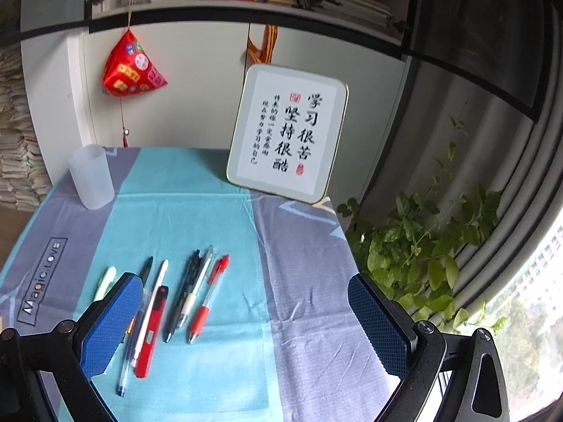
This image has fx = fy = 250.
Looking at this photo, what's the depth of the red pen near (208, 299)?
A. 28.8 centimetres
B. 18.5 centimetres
A
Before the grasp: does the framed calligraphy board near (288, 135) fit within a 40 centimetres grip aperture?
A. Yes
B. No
A
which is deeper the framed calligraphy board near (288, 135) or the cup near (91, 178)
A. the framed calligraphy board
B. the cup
A
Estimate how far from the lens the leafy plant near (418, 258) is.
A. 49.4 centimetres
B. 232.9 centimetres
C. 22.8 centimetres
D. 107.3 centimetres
A
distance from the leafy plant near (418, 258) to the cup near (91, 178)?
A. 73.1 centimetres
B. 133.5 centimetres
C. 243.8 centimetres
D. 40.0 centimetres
A
